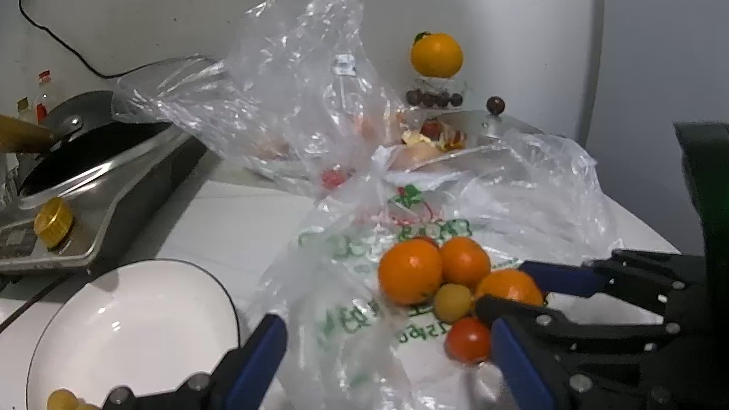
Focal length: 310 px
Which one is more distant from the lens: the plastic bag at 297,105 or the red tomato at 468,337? It's the plastic bag.
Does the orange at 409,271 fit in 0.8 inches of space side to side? No
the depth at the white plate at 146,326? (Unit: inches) Roughly 6.5 inches from the viewpoint.
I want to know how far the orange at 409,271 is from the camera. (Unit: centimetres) 19.0 centimetres from the camera.
